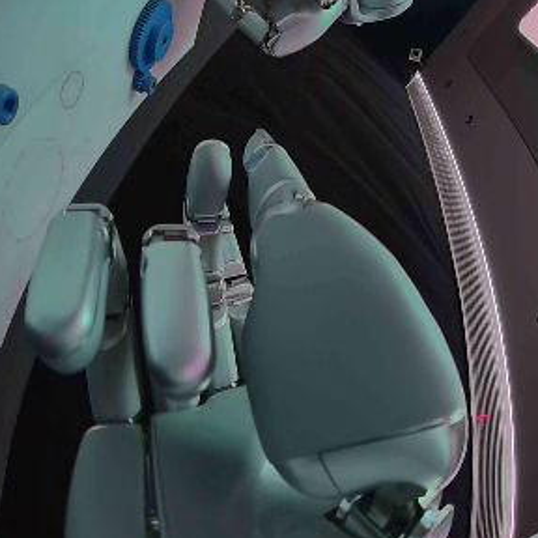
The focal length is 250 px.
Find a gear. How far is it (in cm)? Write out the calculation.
Pixel: (152, 32)
Edges: (133, 86), (165, 0)
Span in the image = √((165 - 133)² + (86 - 0)²) = 92 px
Real span ≈ 7.6 cm
Distance from the camera = focal length · real span / span in the image = 250 · 7.6 / 92 = 20.7 cm
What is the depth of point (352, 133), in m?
1.306
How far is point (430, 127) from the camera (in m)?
2.227
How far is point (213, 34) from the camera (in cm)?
47.1
